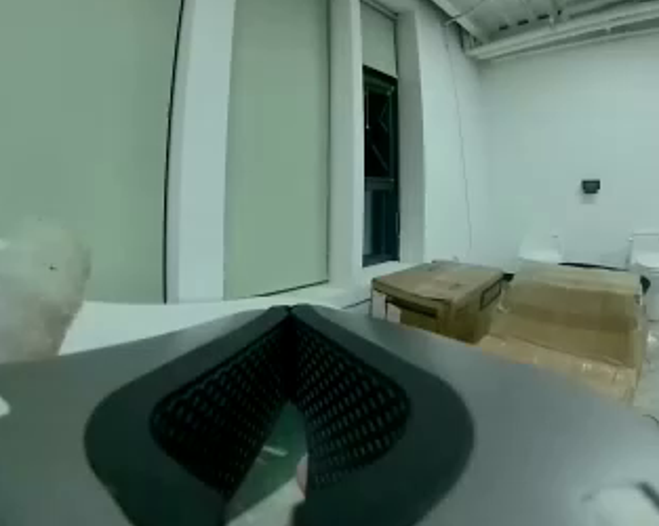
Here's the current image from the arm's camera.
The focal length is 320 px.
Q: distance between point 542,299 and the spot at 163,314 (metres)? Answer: 1.45 metres.
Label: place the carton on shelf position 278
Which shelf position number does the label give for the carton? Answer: Shelf position 278
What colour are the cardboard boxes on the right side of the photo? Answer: Brown
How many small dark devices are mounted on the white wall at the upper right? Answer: There is one small dark device on that wall.
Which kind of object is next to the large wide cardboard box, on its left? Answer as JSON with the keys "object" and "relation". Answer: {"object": "smaller cardboard box", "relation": "next to"}
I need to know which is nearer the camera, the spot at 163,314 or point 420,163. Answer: The spot at 163,314.
